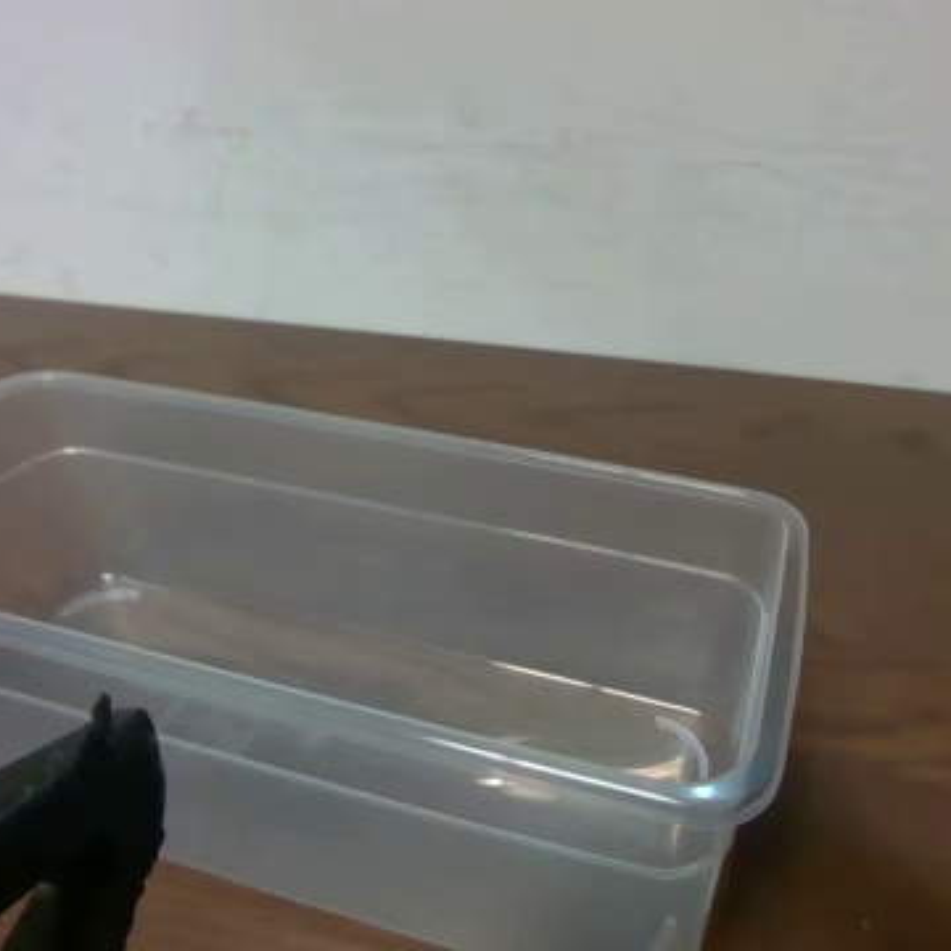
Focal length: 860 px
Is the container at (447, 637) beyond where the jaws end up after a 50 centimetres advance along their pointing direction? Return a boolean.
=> False
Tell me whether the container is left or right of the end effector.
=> left
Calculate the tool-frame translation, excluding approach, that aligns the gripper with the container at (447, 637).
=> 5.7 centimetres left; 13.5 centimetres down
